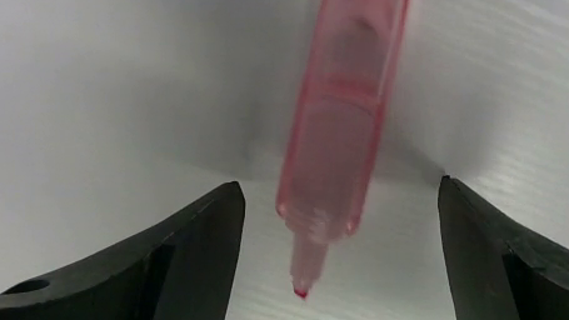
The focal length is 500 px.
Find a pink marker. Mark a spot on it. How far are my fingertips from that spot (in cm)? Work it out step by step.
Where the fingertips would meet: at (340, 190), depth ≈ 14.9 cm
Pink marker: at (350, 71), depth ≈ 13.9 cm
Ahead = object depth - fingertip depth = 13.9 - 14.9 = -1.0 cm
Right of the fingertips ≈ 0.3 cm
Down from the fingertips ≈ -3.4 cm
Distance = sqrt(ahead^2 + right^2 + down^2) = sqrt((-1.0)^2 + 0.3^2 + (-3.4)^2) = 3.6 cm
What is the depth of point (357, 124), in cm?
14.6
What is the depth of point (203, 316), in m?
0.111
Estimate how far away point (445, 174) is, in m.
0.153
